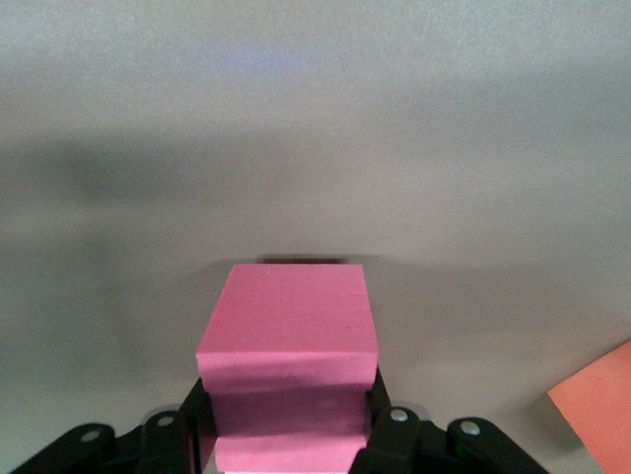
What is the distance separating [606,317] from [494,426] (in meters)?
0.141

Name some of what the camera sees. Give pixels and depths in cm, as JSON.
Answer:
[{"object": "pink block", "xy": [285, 337], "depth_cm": 13.0}]

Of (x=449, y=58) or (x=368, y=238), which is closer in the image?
(x=449, y=58)

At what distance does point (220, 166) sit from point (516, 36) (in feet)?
0.439

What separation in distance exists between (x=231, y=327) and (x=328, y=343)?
35mm

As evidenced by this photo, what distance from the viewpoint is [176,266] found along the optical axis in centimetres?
19.2

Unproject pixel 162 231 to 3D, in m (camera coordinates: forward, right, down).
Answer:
(0.184, -0.075, -0.003)

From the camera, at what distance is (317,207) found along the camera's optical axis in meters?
0.179

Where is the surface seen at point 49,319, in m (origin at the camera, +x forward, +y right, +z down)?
(0.205, -0.145, 0.044)

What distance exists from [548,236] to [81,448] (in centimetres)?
20.2

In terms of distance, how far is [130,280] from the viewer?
19.5cm

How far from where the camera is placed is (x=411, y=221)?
18.2cm

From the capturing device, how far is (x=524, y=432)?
0.233 metres

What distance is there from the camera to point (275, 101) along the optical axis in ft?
0.528

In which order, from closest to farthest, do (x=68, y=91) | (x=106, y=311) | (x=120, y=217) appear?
1. (x=68, y=91)
2. (x=120, y=217)
3. (x=106, y=311)

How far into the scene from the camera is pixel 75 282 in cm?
19.6

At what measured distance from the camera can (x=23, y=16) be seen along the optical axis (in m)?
0.149
